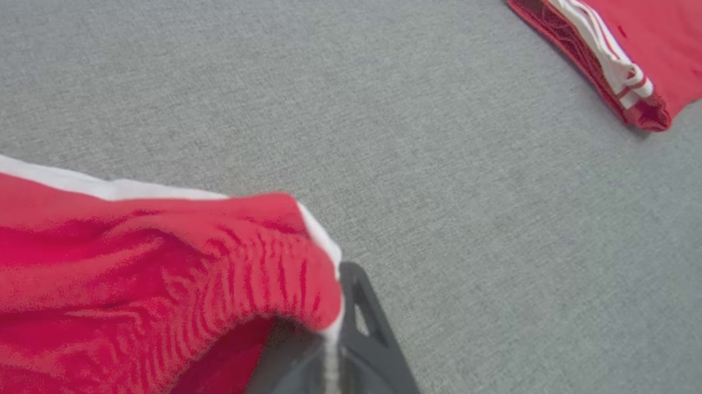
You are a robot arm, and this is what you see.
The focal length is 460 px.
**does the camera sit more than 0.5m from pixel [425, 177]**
no

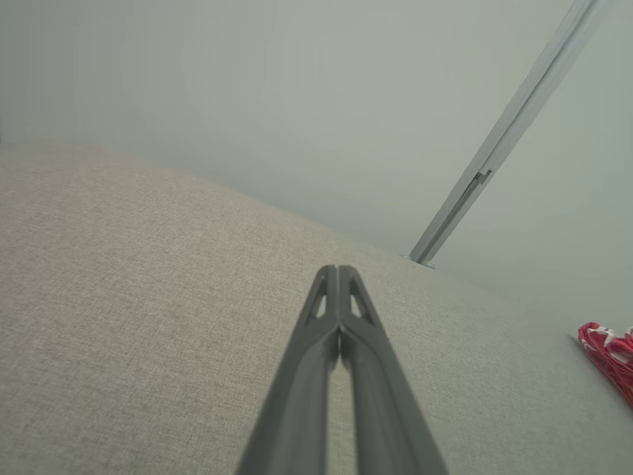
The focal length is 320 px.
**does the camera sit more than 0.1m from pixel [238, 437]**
yes

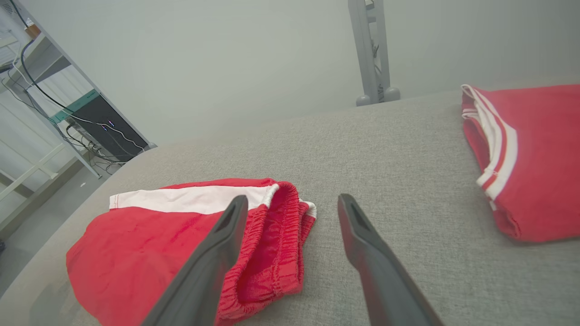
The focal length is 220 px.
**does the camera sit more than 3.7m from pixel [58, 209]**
no

